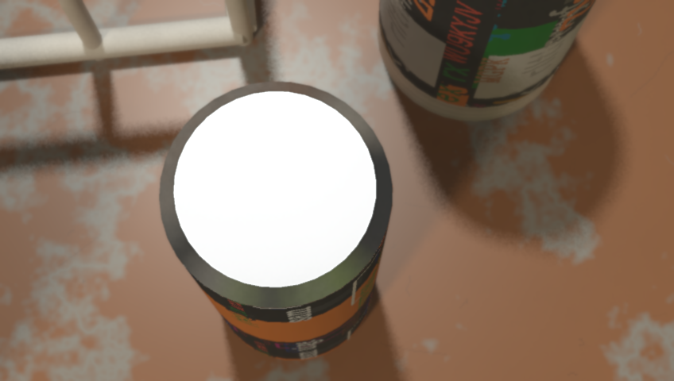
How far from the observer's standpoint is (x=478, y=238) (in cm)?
38.1

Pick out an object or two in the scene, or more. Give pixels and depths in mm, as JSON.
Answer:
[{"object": "can", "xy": [280, 214], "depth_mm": 246}]

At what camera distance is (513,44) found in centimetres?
32.1

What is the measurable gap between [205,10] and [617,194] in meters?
0.161

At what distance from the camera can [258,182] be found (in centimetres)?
24.7

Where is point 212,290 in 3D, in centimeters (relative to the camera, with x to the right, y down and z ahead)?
(-2.8, 2.2, 24.7)

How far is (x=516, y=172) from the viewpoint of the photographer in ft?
1.269

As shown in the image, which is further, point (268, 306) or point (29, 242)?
point (29, 242)

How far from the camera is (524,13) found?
0.980ft

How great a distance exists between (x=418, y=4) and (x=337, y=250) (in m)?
0.103

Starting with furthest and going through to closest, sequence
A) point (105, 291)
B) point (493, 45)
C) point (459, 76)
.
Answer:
1. point (105, 291)
2. point (459, 76)
3. point (493, 45)

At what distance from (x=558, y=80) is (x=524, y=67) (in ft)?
0.182

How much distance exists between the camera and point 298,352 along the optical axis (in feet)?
1.114

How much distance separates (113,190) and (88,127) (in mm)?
25

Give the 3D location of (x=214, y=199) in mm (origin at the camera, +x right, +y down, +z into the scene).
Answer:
(-27, 2, 246)

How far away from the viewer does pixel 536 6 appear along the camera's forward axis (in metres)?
0.295

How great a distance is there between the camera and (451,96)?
37.0 cm

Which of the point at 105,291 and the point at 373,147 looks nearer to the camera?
the point at 373,147
